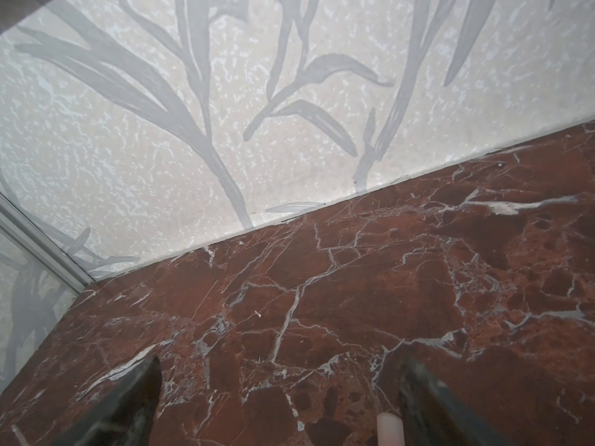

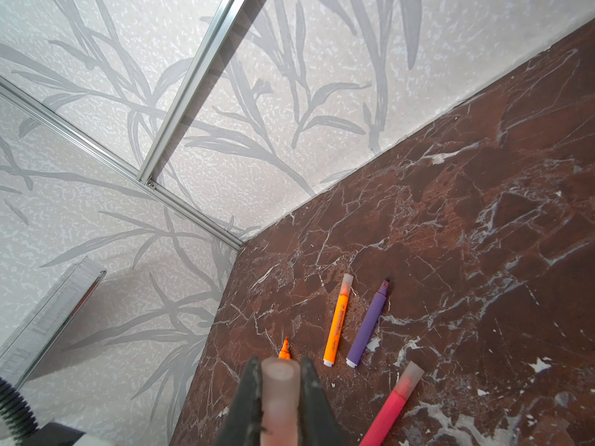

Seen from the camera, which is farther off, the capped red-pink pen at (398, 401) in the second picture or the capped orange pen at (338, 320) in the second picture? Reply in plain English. Of the capped red-pink pen at (398, 401) in the second picture and the capped orange pen at (338, 320) in the second picture, the one sitting further away is the capped orange pen.
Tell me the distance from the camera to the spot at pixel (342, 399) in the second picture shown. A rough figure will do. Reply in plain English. The spot at pixel (342, 399) in the second picture shown has a depth from the camera of 33 cm.
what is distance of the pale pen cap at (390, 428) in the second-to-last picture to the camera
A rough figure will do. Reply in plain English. From the lens, the pale pen cap at (390, 428) in the second-to-last picture is about 16 cm away.
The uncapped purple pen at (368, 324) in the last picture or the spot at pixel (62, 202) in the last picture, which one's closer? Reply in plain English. Comparing the spot at pixel (62, 202) in the last picture with the uncapped purple pen at (368, 324) in the last picture, the nearer to the camera is the uncapped purple pen at (368, 324) in the last picture.
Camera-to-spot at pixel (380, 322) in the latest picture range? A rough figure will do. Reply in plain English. Looking through the camera, the spot at pixel (380, 322) in the latest picture is about 35 cm away.
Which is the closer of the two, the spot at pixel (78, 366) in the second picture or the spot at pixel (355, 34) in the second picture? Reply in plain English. Between the spot at pixel (78, 366) in the second picture and the spot at pixel (355, 34) in the second picture, the one that comes first in depth is the spot at pixel (355, 34) in the second picture.
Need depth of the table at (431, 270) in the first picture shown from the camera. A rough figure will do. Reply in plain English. Judging by eye, the table at (431, 270) in the first picture shown is 25 cm from the camera.
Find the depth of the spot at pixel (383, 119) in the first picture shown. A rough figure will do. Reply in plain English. The camera is separated from the spot at pixel (383, 119) in the first picture shown by 37 cm.
